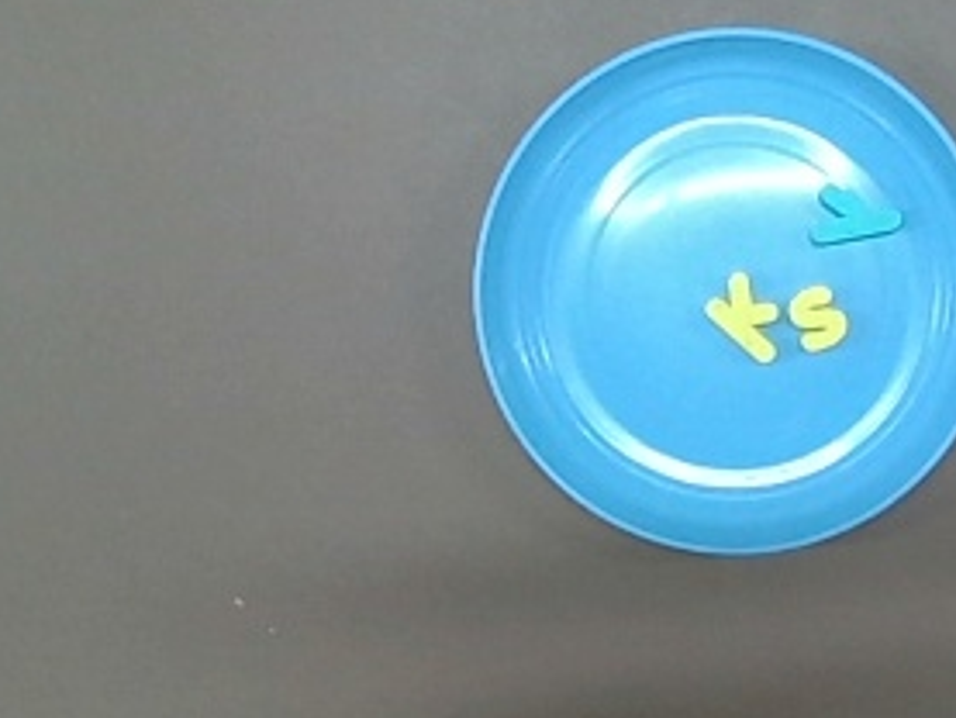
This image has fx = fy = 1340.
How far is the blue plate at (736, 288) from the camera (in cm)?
50.3
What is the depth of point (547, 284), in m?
0.518
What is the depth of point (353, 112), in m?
0.529
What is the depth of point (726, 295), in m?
0.521
